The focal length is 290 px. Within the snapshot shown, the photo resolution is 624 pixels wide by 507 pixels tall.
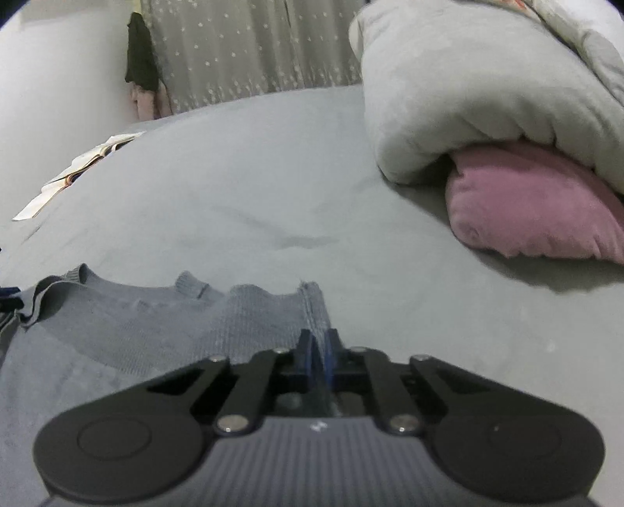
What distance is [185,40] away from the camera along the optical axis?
1.596 metres

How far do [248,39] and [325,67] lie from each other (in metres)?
0.627

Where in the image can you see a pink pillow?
[534,203]

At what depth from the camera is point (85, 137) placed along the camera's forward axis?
151.3 cm

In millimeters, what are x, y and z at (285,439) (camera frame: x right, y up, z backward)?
(-7, -34, -51)

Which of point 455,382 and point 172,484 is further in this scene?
point 455,382

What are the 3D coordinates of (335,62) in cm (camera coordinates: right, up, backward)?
(11.6, 144.6, -166.3)

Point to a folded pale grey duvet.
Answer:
[449, 98]

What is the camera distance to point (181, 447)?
4.4 centimetres

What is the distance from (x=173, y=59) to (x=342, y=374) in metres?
2.654

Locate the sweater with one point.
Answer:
(117, 335)

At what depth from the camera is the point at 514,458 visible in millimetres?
37

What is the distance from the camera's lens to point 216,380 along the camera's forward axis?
0.245 ft

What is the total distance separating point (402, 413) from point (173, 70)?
2.668m

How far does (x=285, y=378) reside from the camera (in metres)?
0.086

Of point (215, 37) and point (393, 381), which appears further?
point (215, 37)

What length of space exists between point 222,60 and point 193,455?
7.981 feet

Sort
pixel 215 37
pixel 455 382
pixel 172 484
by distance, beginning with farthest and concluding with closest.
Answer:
1. pixel 215 37
2. pixel 455 382
3. pixel 172 484

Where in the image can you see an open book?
(78, 168)

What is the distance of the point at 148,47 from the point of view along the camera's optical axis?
5.172ft

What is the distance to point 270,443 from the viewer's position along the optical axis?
49 millimetres
